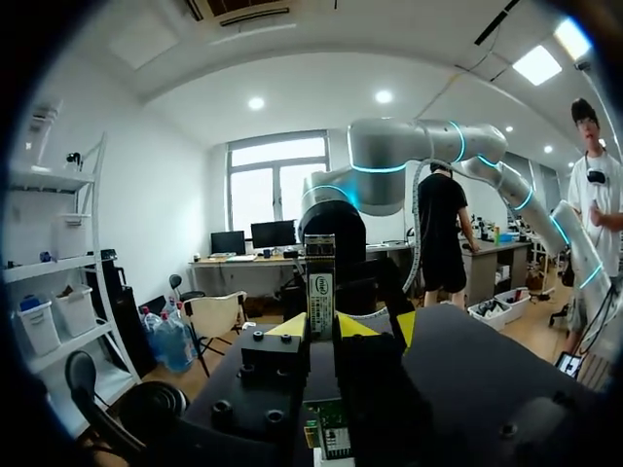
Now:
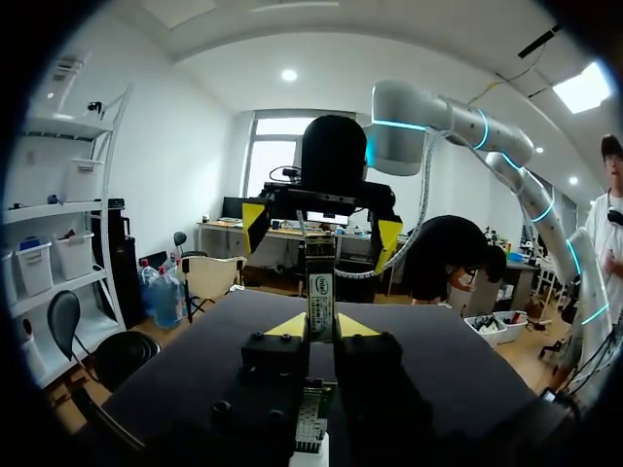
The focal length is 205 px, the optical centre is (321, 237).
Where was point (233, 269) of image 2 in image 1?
[235, 305]
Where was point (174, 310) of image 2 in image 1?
[184, 353]
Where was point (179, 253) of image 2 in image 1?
[177, 296]
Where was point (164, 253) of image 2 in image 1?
[162, 298]
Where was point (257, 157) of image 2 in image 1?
[236, 188]
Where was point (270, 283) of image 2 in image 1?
[271, 312]
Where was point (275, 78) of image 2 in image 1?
[243, 107]
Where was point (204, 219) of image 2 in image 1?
[196, 258]
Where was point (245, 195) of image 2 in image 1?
[232, 228]
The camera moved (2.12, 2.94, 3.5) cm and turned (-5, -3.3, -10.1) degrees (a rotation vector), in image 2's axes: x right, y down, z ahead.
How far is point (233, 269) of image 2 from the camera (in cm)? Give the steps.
Same point in image 1: (235, 305)
Lens distortion: too large to triangulate
Depth ≈ 125.9 cm
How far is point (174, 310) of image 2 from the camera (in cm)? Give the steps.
Same point in image 1: (184, 353)
Lens distortion: too large to triangulate
Depth ≈ 127.2 cm
